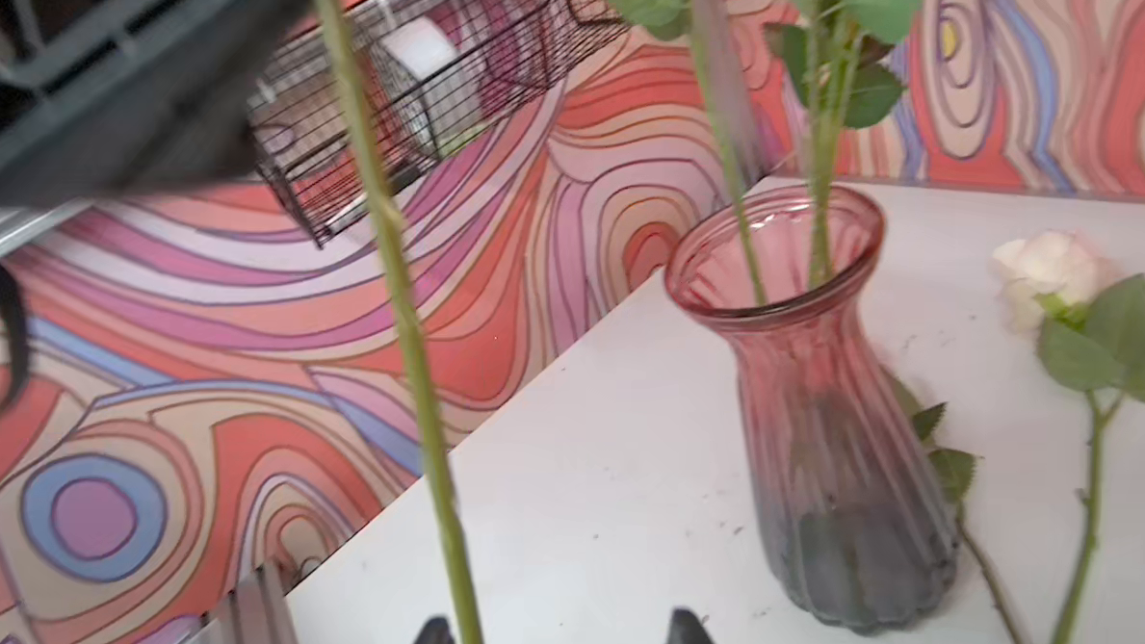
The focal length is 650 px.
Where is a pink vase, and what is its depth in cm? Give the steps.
Location: (834, 400)
Endpoints: (762, 191), (863, 634)
Apparent size = √((863 - 762)² + (634 - 191)²) = 454 px
Real size ≈ 22.5 cm
Depth = focal length · real size / apparent size = 650 · 22.5 / 454 = 32.2 cm
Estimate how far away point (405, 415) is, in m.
0.707
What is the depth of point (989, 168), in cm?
64.1
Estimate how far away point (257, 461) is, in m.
0.635
